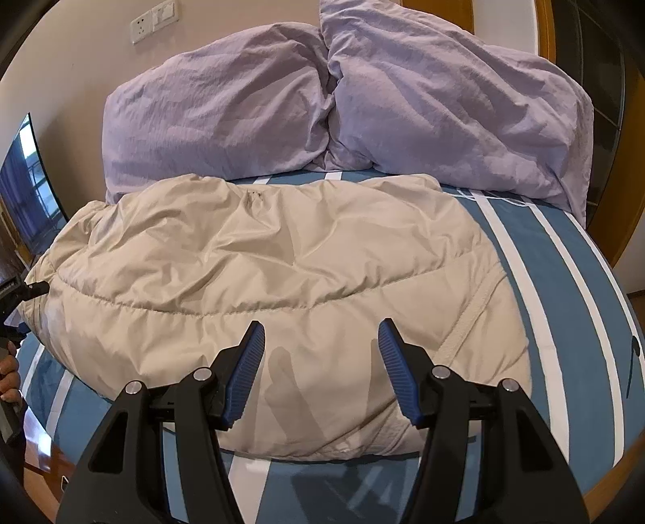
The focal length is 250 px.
The jacket at (262, 266) lies at a distance from the spot at pixel (308, 156) of about 12.2 inches.
Judging by eye, the jacket at (262, 266) is 7.5 inches from the camera.
As for the spot at pixel (163, 344) and the spot at pixel (404, 121), the farther away is the spot at pixel (404, 121).
The spot at pixel (507, 141) appears at a camera distance of 12.6 inches.
Of the spot at pixel (488, 162) and the spot at pixel (396, 363), the more remote from the camera is the spot at pixel (488, 162).
